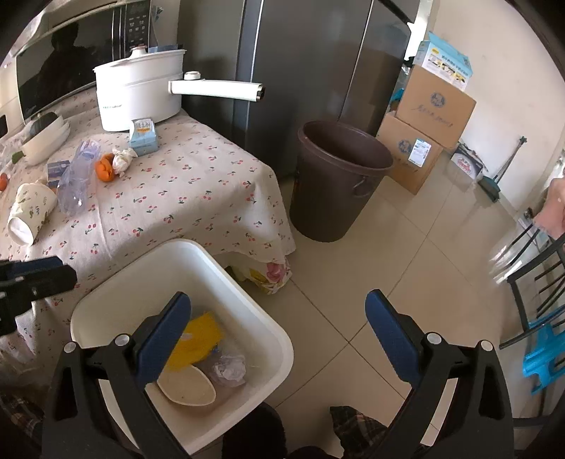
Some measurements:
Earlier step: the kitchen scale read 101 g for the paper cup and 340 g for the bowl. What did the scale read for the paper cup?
101 g
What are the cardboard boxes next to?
the brown bin
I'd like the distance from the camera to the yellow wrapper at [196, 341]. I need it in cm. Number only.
34.6
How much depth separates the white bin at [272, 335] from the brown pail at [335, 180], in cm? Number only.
23.5
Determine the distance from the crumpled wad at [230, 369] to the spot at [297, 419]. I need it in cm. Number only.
19.8
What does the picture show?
Black gripper jaws are over a white tub on the floor, beside a cloth-covered table with a pot and cups, with a brown bin and stacked boxes behind.
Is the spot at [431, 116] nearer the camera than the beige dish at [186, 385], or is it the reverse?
beige dish at [186, 385]
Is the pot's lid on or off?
on
